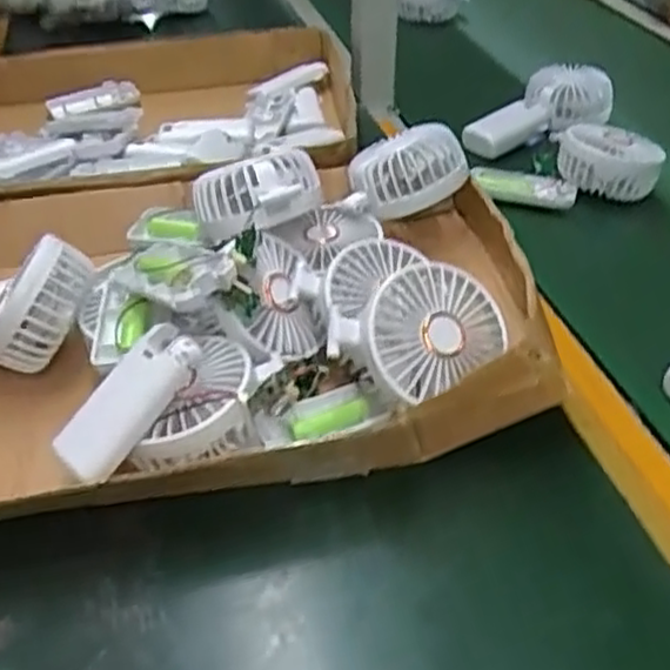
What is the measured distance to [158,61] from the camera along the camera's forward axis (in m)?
0.920

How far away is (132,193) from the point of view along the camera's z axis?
2.257 ft

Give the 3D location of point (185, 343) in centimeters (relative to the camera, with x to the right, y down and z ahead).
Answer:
(-8.1, 0.5, 45.0)

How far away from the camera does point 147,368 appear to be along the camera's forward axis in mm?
452

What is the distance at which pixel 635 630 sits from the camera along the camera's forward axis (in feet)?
1.303

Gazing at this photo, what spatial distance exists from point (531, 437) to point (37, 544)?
0.923ft

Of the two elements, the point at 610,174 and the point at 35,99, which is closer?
the point at 610,174

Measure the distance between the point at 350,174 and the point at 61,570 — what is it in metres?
0.354

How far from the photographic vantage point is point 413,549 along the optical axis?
447 mm

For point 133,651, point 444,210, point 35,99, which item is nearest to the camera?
point 133,651

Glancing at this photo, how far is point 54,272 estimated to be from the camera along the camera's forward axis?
528mm

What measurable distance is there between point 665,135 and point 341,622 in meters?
0.874

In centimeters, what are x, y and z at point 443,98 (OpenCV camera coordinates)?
(14.4, -31.4, 109.5)

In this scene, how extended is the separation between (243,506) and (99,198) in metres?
0.340

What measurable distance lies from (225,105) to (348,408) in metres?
0.520

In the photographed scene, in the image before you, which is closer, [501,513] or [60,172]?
[501,513]

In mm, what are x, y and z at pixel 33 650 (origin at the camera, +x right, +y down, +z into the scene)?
(-144, 151, 399)

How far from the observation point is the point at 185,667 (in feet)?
1.293

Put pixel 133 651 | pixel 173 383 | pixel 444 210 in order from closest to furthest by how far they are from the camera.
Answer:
1. pixel 133 651
2. pixel 173 383
3. pixel 444 210

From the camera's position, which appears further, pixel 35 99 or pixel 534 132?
pixel 35 99

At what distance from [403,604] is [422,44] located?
916mm

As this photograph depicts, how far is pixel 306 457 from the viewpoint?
439 millimetres

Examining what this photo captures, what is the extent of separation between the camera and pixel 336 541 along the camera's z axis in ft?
1.477
